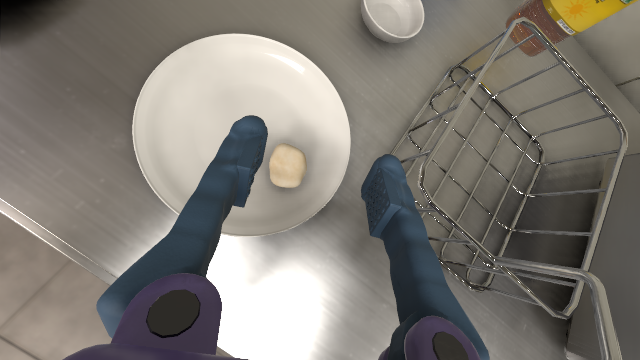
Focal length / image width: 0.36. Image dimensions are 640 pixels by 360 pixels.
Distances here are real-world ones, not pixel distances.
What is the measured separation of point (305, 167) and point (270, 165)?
0.033 metres

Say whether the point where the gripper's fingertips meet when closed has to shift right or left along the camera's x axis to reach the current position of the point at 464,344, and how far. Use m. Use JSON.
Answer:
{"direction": "right", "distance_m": 0.038}

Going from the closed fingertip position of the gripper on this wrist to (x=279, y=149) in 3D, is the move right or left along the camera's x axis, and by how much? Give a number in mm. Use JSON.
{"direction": "left", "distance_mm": 37}

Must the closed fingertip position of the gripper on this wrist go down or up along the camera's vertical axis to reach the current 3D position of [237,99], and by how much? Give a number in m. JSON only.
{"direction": "up", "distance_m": 0.071}

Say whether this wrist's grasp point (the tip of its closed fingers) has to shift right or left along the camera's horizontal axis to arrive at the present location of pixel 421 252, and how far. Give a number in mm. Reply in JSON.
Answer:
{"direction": "right", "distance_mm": 37}

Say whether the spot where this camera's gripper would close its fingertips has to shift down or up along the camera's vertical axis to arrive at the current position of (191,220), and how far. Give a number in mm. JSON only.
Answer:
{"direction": "down", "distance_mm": 22}

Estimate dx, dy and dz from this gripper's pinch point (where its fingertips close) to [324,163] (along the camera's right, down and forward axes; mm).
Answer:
(6, -7, 128)

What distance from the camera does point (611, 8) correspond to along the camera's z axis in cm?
30.7

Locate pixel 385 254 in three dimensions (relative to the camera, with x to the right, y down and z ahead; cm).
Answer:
(7.4, 8.4, 28.0)

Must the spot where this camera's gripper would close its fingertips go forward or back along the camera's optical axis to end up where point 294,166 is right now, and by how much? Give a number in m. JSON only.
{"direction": "forward", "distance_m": 0.095}

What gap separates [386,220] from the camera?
11.0 centimetres

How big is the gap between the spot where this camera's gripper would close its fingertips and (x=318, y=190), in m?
0.120

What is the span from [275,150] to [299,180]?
1.41 inches

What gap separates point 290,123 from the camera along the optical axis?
0.864ft

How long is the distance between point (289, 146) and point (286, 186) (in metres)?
0.038

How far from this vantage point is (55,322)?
864 mm

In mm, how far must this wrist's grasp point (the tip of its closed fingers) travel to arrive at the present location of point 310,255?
149

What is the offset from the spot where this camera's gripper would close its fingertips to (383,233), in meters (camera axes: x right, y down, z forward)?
(0.030, 0.035, -0.023)

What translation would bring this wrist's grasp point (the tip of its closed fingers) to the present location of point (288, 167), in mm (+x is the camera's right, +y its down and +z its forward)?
(-28, -1, 95)

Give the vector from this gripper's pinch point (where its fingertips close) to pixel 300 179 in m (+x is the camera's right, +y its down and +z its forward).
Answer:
(-0.017, 0.010, 0.100)
